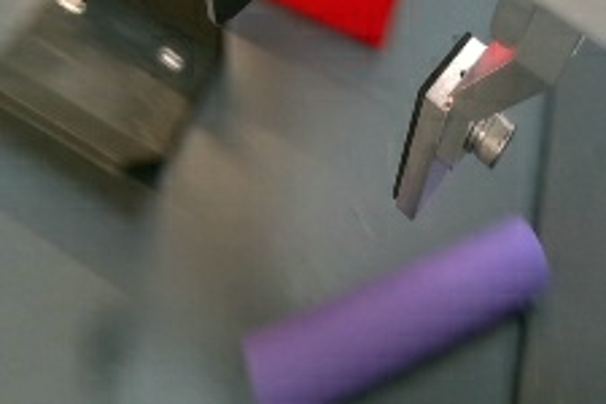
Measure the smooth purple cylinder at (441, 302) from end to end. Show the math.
Real span ~ 14.8 cm
Opposite edges: (254, 387), (543, 256)
Apparent span = sqrt((543 - 254)**2 + (387 - 256)**2) = 317 px
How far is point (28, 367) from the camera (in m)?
0.190
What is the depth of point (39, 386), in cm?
18.7
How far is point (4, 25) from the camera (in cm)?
27.0
